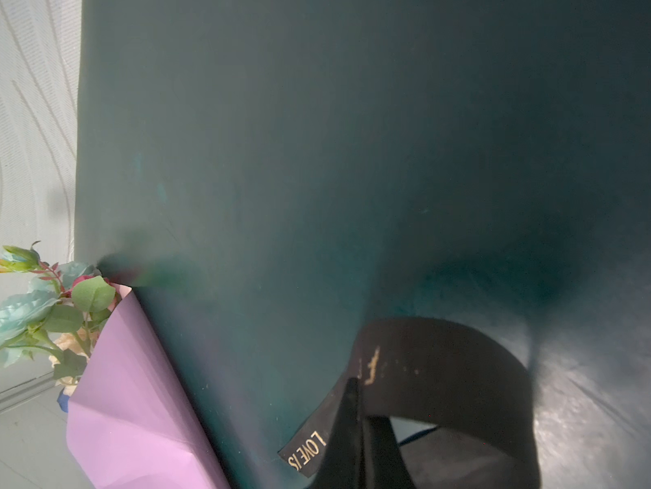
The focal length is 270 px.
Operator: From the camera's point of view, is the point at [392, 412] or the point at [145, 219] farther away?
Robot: the point at [145, 219]
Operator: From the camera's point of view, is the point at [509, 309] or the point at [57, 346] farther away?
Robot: the point at [57, 346]
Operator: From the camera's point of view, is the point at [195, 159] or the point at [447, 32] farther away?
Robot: the point at [195, 159]
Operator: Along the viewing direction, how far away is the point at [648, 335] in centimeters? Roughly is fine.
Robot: around 7 cm
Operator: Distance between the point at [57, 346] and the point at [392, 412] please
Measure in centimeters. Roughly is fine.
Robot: around 41 cm
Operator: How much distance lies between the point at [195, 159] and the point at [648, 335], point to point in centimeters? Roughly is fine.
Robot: around 24 cm
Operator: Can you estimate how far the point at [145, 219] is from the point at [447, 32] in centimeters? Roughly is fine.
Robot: around 30 cm
